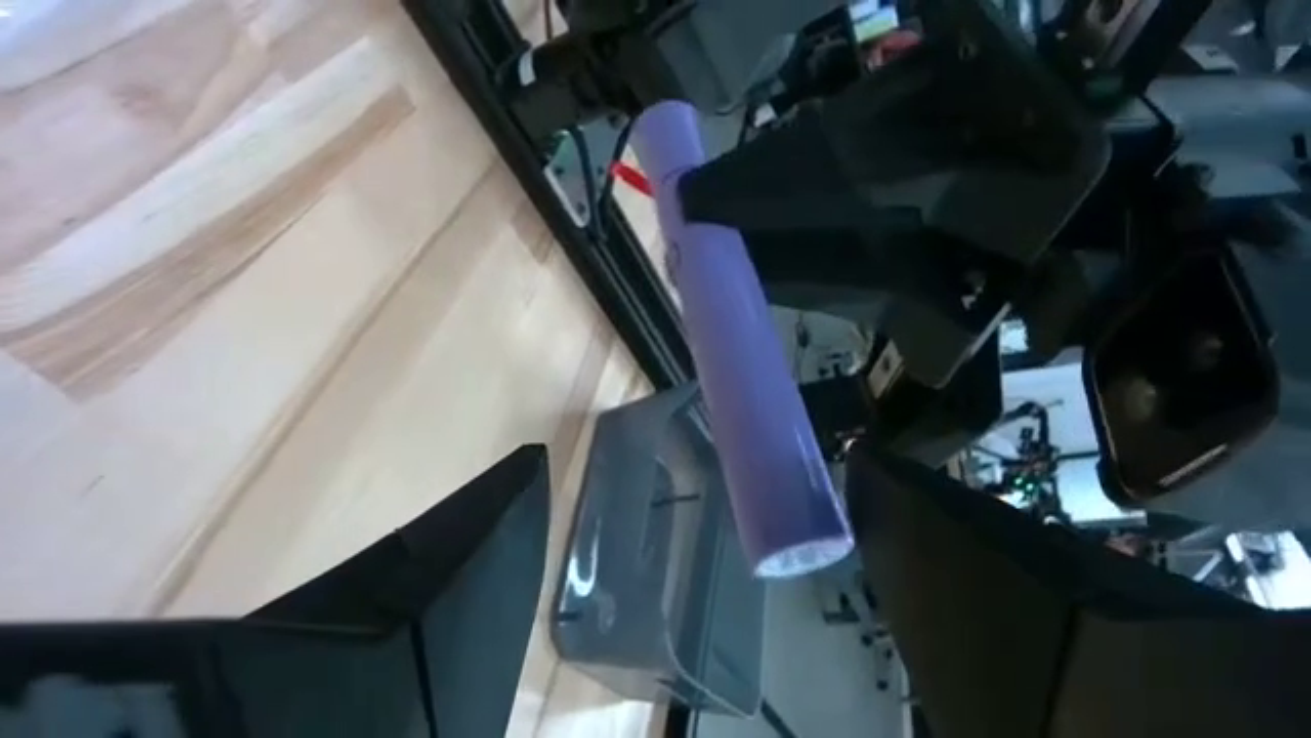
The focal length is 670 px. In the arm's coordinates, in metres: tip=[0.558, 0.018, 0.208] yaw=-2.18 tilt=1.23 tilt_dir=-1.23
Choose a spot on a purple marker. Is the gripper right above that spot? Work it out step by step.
Purple marker: at (793, 529)
Going straight down, the gripper lands at: (95, 596)
Gap right in the image ≈ 0.007 m
Gap up in the image ≈ -0.008 m, after correcting for the viewing angle (in raw pixels, the point is above the landing spot)
Image right, in the arm's axes = (cos(yaw), sin(yaw)) = (cos(-2.18), sin(-2.18)) = (-0.572, -0.820)
Image up, in the arm's axes = (-sin(yaw), cos(yaw)) = (0.820, -0.572)
Move = gap right × image right + gap up × image up = 0.007 × (-0.572, -0.820) + (-0.008) × (0.820, -0.572) = (-0.011, -0.001) m
Goal = tip + move = (0.558, 0.018) + (-0.011, -0.001) = (0.547, 0.017) m
Length of the move = √((-0.011)² + (-0.001)²) = 0.011 m
Lined up (within 0.02 m)? 0.011 < 0.02, so yes
